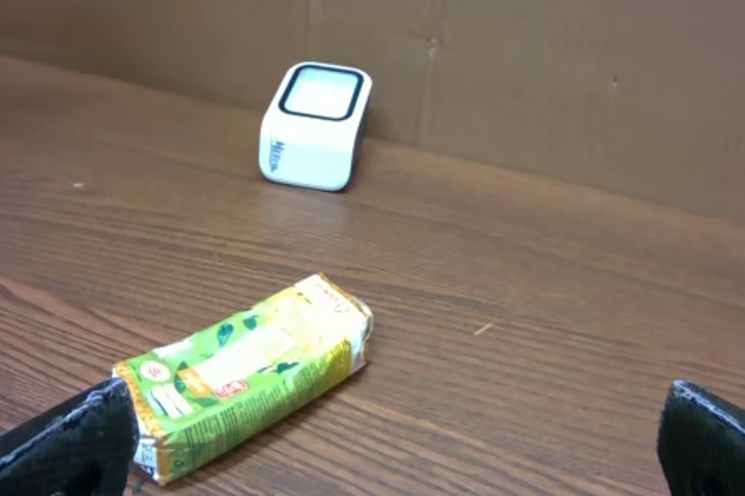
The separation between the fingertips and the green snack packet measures 19.9 cm.
